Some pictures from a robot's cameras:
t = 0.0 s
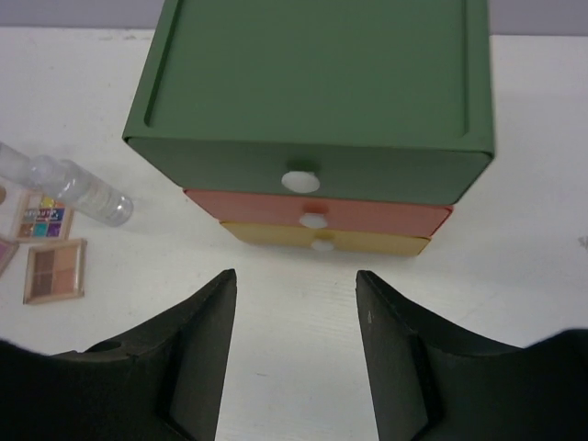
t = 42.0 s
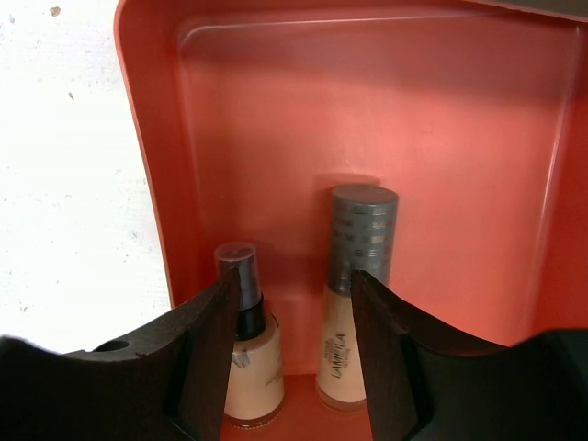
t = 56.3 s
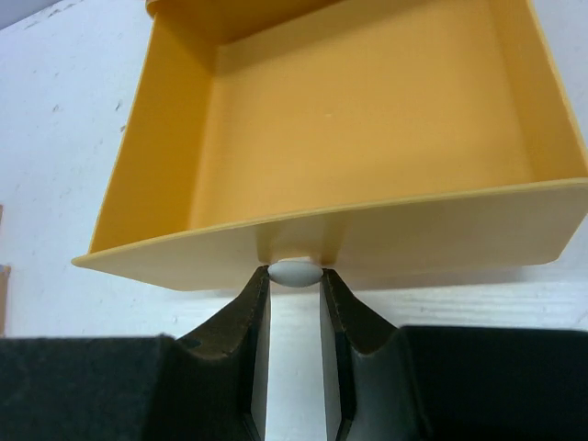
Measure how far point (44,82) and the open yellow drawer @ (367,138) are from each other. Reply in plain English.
Straight-line distance, point (44,82) to the open yellow drawer @ (367,138): 14.4 inches.
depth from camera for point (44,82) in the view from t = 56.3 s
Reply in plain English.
Relative to the camera, point (44,82) in the view from t = 56.3 s sits at a depth of 14.8 inches.
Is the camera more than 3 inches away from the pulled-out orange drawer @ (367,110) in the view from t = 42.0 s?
yes
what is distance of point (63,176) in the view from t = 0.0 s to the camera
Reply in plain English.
The range from the camera to point (63,176) in the view from t = 0.0 s is 13.0 inches.
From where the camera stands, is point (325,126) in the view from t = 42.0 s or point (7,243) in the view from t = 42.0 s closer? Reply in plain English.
Checking point (325,126) in the view from t = 42.0 s against point (7,243) in the view from t = 42.0 s, the one with less depth is point (325,126) in the view from t = 42.0 s.
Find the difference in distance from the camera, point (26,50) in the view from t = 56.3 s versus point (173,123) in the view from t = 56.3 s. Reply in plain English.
With point (173,123) in the view from t = 56.3 s set to zero depth, point (26,50) in the view from t = 56.3 s sits at 7.8 inches.
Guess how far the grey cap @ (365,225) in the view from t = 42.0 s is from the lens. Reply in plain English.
Relative to the camera, the grey cap @ (365,225) in the view from t = 42.0 s sits at a depth of 6.0 inches.
